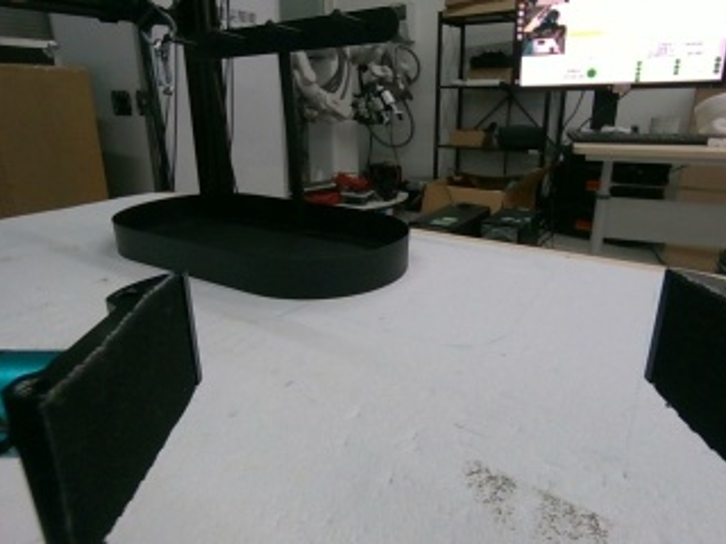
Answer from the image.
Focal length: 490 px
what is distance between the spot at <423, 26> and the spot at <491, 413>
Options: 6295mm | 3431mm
3431mm
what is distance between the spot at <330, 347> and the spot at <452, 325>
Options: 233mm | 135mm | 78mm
78mm
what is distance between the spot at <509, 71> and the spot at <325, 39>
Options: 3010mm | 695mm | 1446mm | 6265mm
3010mm
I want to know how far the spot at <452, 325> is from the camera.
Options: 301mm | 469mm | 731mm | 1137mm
301mm
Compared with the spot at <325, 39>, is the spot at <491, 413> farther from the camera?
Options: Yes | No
No
